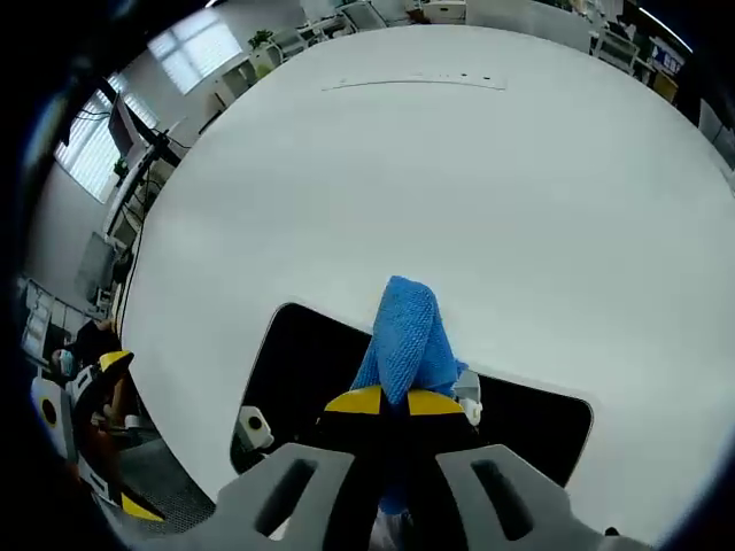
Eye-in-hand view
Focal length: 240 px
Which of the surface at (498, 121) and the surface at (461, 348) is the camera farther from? The surface at (498, 121)
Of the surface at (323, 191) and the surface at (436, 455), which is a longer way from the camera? The surface at (323, 191)
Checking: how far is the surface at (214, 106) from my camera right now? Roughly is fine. 2.42 m
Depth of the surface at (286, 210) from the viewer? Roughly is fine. 0.21 m
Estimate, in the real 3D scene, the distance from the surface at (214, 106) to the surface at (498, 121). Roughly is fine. 4.45 m
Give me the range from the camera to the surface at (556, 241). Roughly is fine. 0.14 m
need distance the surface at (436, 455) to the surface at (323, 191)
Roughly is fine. 0.22 m
